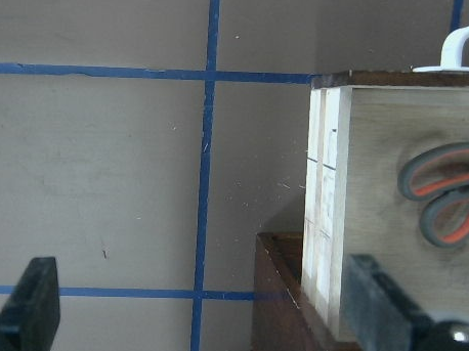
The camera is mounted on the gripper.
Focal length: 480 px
**In this image, how far are the gripper's fingertips from the handle seen at 449,152, in centimetres?**
30

**Looking at the image, is the scissors seen at 449,173 situated on the gripper's left or right?**
right

**What is the distance between the camera and the scissors seen at 449,173, in centimetres?**
38

